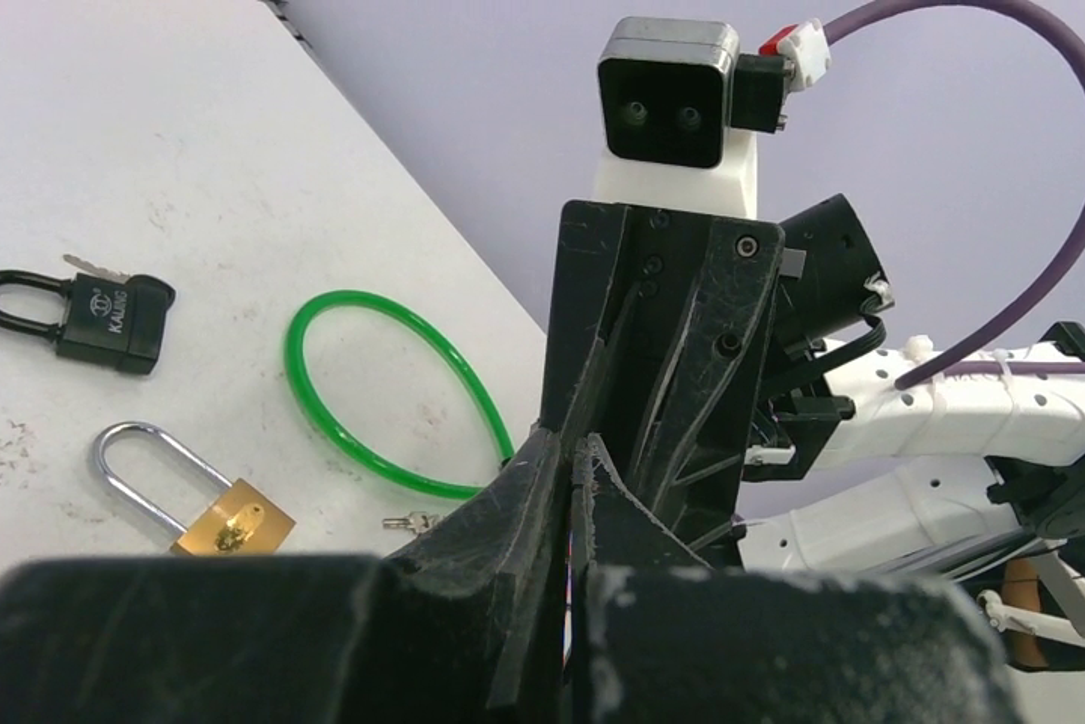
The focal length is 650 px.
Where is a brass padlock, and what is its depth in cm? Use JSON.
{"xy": [241, 527], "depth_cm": 38.1}
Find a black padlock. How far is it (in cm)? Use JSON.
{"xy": [109, 332], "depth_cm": 37.6}
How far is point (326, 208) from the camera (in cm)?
62.1
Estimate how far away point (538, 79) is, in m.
0.737
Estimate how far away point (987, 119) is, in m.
0.629
